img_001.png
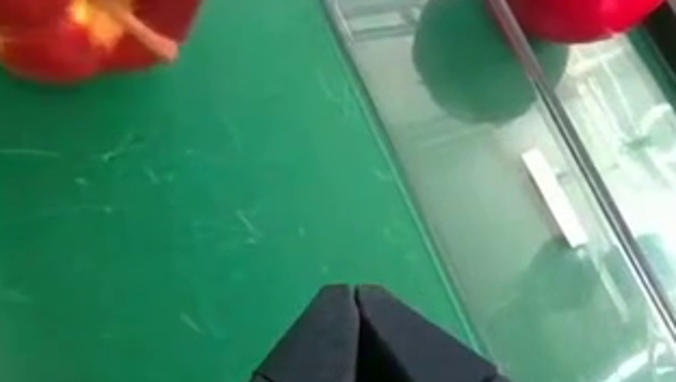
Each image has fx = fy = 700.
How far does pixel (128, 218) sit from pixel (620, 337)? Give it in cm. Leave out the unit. 17
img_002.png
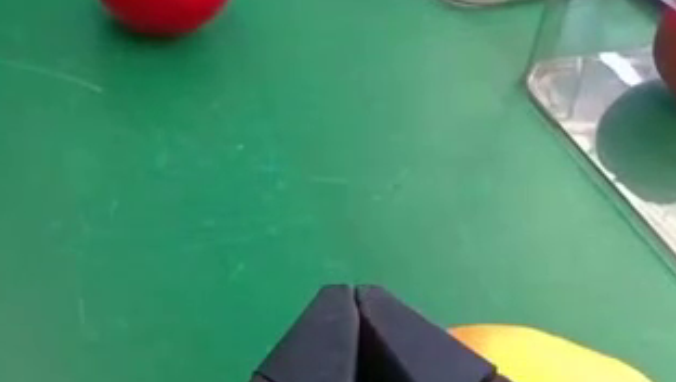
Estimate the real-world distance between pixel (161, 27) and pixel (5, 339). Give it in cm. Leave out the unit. 15
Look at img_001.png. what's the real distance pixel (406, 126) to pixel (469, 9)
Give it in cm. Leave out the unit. 7
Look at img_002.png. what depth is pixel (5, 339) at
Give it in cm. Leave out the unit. 20
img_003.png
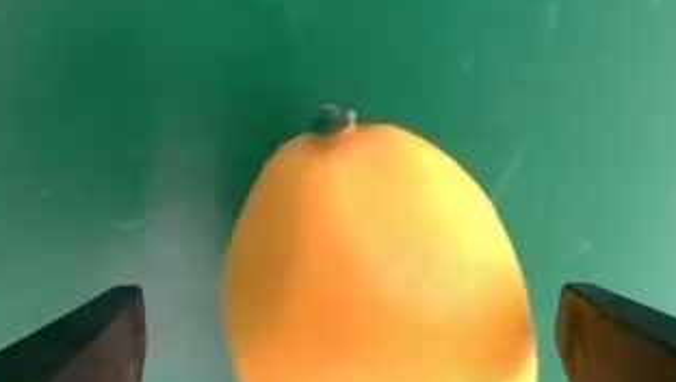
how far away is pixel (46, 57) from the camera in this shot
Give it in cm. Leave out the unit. 12
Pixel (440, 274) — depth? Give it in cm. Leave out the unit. 11
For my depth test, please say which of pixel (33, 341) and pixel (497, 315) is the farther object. pixel (497, 315)
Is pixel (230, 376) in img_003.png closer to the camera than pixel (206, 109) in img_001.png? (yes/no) Yes
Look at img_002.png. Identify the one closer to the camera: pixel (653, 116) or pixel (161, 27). pixel (161, 27)
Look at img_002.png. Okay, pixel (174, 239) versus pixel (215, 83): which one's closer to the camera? pixel (174, 239)
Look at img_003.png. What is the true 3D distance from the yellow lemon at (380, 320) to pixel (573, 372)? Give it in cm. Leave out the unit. 3
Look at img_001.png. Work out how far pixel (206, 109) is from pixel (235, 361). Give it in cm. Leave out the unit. 8
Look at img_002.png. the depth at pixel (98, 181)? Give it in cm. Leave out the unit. 25
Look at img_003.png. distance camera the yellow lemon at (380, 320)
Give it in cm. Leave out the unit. 11
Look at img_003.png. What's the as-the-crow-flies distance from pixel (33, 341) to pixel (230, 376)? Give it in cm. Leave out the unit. 8
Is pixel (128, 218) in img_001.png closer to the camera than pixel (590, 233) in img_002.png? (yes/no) Yes
